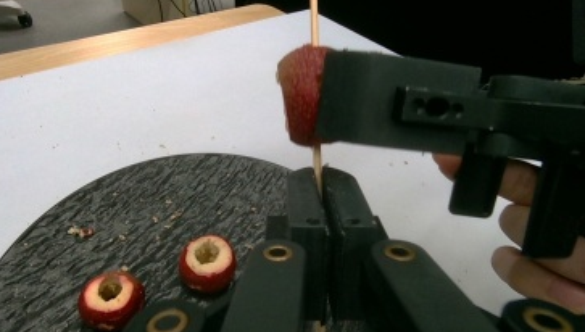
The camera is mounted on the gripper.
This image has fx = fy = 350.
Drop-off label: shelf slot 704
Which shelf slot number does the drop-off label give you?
The label gives shelf slot 704.
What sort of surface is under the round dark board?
A white tabletop or sheet
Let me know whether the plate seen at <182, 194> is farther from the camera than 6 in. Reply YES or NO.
YES
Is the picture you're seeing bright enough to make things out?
Yes, it's lit well enough to make things out, though the top right is very dark.
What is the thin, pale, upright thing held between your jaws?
It's a thin wooden stick, like a skewer.
